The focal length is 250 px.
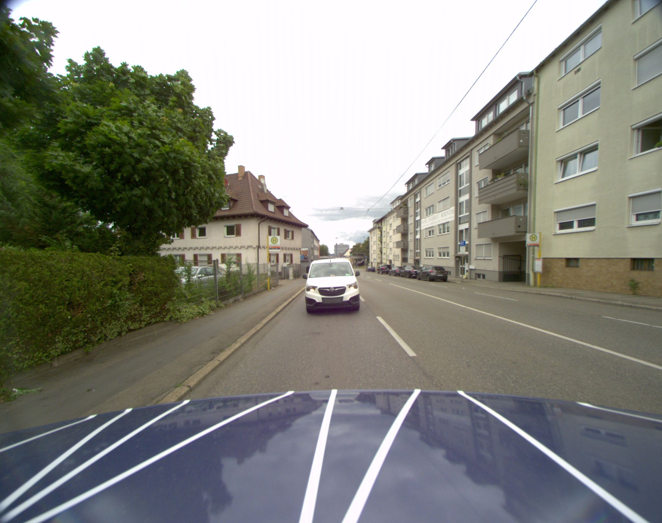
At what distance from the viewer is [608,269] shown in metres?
11.2

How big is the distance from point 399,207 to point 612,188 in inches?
1394

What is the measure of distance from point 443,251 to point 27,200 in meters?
30.3

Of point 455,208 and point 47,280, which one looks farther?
point 455,208

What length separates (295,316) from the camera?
831 cm

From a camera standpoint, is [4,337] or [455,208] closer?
[4,337]

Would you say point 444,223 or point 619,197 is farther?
point 444,223

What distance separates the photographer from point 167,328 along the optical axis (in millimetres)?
5953

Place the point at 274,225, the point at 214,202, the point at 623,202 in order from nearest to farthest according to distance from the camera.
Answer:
1. the point at 214,202
2. the point at 623,202
3. the point at 274,225

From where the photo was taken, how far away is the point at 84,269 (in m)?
3.99

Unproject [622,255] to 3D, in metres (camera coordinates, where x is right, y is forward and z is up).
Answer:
(12.88, 10.64, 0.25)

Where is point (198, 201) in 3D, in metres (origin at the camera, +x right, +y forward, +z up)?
(-3.02, 5.70, 1.37)

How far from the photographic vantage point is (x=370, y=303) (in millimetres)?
10218

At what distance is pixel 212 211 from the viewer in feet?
20.9

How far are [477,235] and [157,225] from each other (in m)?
23.4

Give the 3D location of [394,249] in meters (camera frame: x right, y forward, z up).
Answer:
(13.09, 50.37, 2.35)

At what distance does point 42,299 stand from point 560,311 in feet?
41.2

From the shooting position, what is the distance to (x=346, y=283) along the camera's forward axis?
27.4 ft

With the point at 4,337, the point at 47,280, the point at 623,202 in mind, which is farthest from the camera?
the point at 623,202

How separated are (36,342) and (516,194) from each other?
2154 centimetres

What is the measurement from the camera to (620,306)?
8.99 m

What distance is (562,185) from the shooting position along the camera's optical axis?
13489 mm

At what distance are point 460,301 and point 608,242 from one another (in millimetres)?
7648
